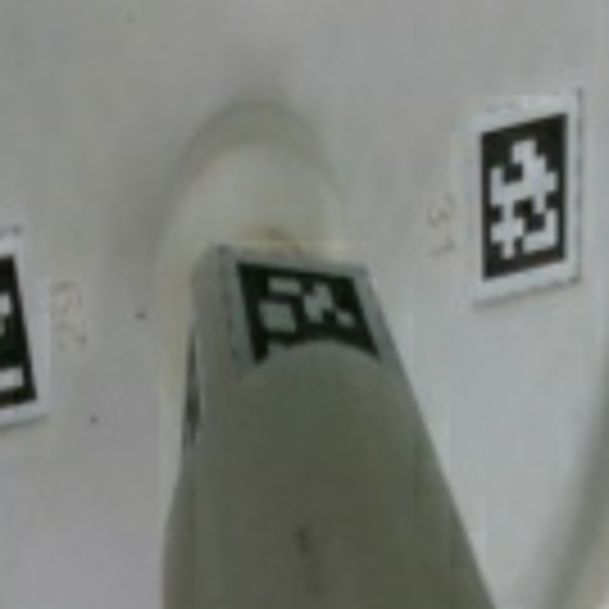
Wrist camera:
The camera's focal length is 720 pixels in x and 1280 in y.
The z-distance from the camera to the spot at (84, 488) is 6.6 inches.
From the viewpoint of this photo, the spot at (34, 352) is 6.4 inches away.
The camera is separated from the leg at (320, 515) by 3.2 inches.
